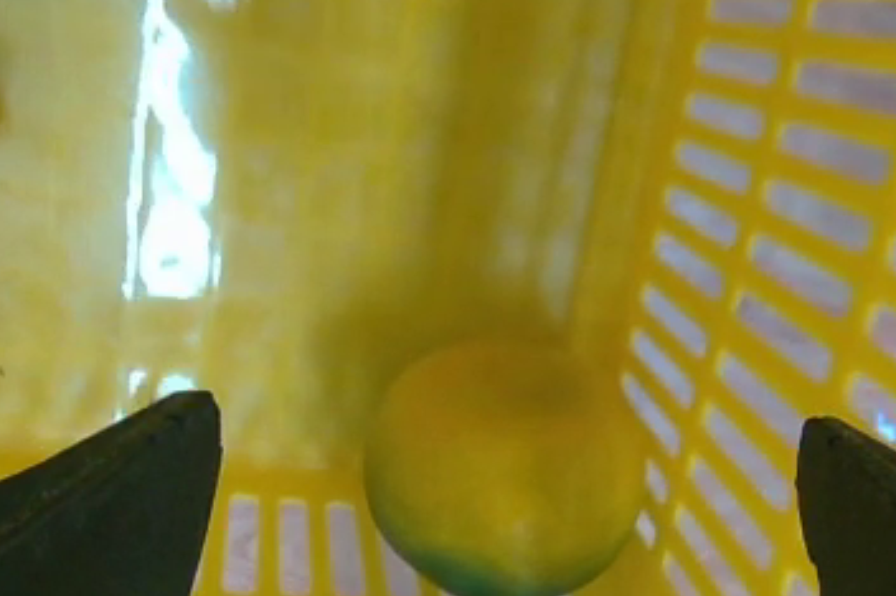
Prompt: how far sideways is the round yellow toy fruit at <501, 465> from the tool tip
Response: Left 2 mm.

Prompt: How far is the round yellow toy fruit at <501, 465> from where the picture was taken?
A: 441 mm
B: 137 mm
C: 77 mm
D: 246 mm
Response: D

